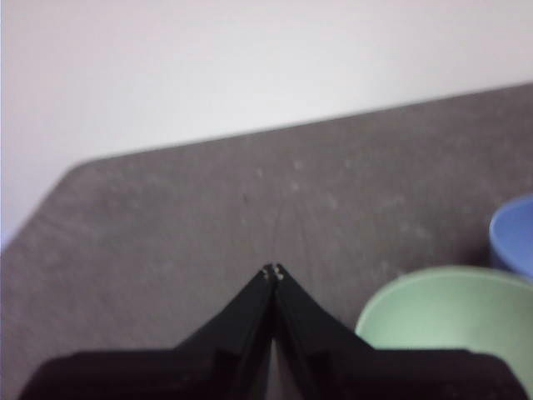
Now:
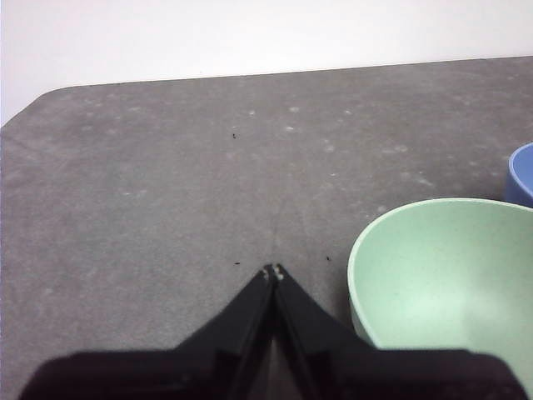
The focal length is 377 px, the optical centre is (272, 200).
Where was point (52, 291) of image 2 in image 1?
hidden
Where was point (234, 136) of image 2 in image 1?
[245, 199]
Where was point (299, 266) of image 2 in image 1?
hidden
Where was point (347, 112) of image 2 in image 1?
[347, 164]
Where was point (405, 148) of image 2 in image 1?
[403, 199]
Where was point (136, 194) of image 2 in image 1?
[164, 268]
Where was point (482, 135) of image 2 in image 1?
[474, 178]
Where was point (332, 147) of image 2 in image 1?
[336, 203]
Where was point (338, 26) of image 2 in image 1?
[332, 80]
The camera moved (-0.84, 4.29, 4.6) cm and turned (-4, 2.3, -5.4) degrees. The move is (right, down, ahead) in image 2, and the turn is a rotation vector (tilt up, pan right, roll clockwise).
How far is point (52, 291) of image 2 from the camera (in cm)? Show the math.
Same point in image 1: hidden, so can't triangulate
Depth ≈ 29.7 cm
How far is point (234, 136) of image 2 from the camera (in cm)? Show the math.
Same point in image 1: (245, 199)
Lens distortion: small
Corrected for the turn = (245, 199) rotated by (4, -2.3, 5.4) degrees = (231, 169)
Parallax in y = 169 - 136 = 33 px
Pixels from centre = 169 - 200 = -31 px
Depth = (focal length · move down - pixels from centre · move ahead) / parallax = (377 · 4.29 - (-31) · 4.6) / 33 = (1617.33 - (-142.6)) / 33 = 1759.93 / 33 = 53.3 cm
